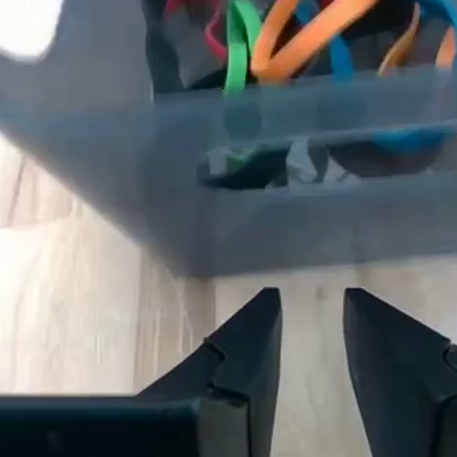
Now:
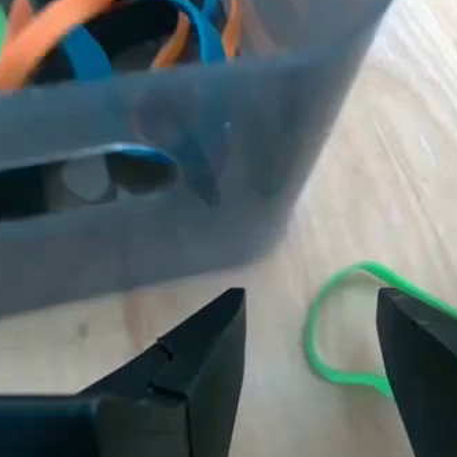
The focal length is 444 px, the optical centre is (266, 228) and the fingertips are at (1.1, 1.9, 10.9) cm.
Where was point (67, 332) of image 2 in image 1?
[307, 294]
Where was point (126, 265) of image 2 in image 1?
[363, 241]
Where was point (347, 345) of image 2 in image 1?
out of view
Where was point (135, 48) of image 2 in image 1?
[357, 42]
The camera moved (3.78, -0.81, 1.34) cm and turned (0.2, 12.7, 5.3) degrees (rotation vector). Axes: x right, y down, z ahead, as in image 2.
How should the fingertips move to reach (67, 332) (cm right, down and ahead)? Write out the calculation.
Match in image 1: (307, 294)
Lens distortion: small
Without the rotation = (307, 294) rotated by (-0.2, -12.7, -5.3) degrees = (214, 296)
Disparity in x = 214 - 67 = 147 px
Pixels from centre = 214 - 266 = -52 px
Depth = (focal length · move right - pixels from centre · move ahead) / disparity = (444 · 3.78 - (-52) · 1.34) / 147 = (1678.32 - (-69.68)) / 147 = 1748 / 147 = 11.9 cm
Right of the camera = (x - centre x) · depth / focal length = (67 - 266) · 11.9 / 444 = -5.3 cm
Down from the camera = (y - centre y) · depth / focal length = (332 - 228) · 11.9 / 444 = 2.8 cm
Offset = (right, down, depth) - fingertips = (-5.3, 2.8, 11.9) - (1.1, 1.9, 10.9) = (-6.4, 0.9, 1.0) cm
Between the fingers? no
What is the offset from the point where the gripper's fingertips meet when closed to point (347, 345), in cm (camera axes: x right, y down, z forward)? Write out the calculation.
Match in image 1: out of view, so can't triangulate
Depth by eye ≈ 12.0 cm
Right of the camera = (x - centre x) · depth / focal length = (347 - 266) · 12.0 / 444 = 2.2 cm
Down from the camera = (y - centre y) · depth / focal length = (345 - 228) · 12.0 / 444 = 3.2 cm
Offset = (right, down, depth) - fingertips = (2.2, 3.2, 12.0) - (1.1, 1.9, 10.9) = (1.1, 1.3, 1.1) cm
Between the fingers? maybe
